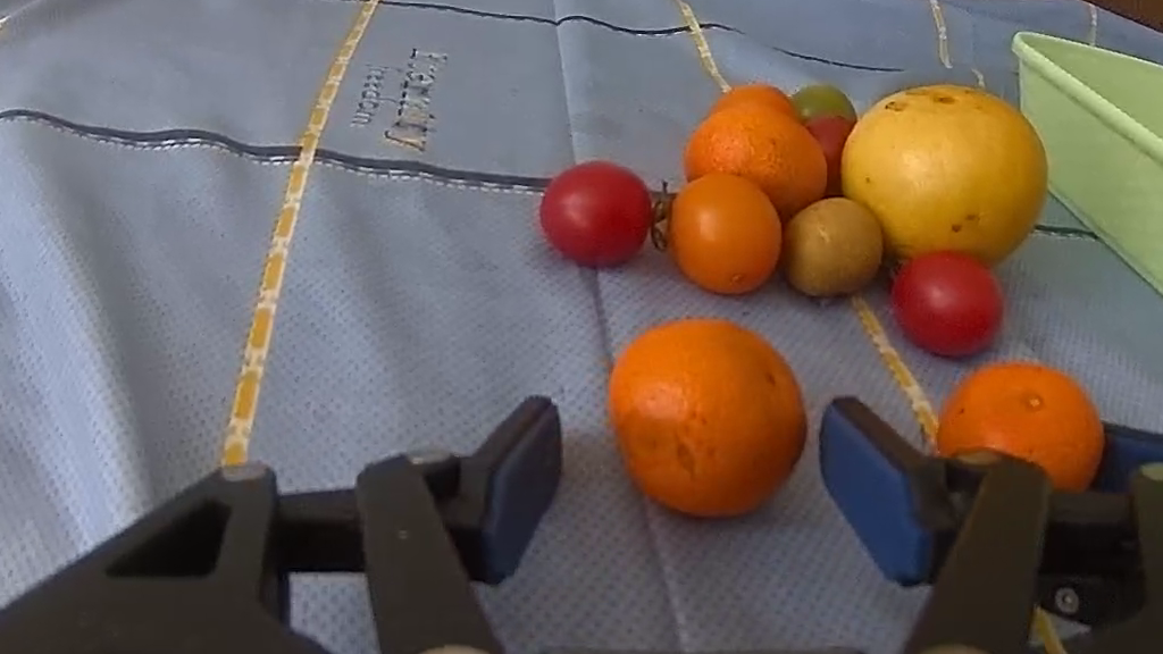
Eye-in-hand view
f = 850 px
If this photo were placed immediately to the left of another photo, would the kiwi be closer to the join than to this photo's outer edge?
yes

Would the kiwi lead if the orange located at (703, 405) and the kiwi got reeled in toward the camera together?
no

With the camera turning rightward, would whatever is at the centre of the current view leave the shot earlier or later than the kiwi?
earlier

If you set aside whichever of the kiwi and the orange located at (703, 405) is farther from the camera, is the orange located at (703, 405) what remains?
yes

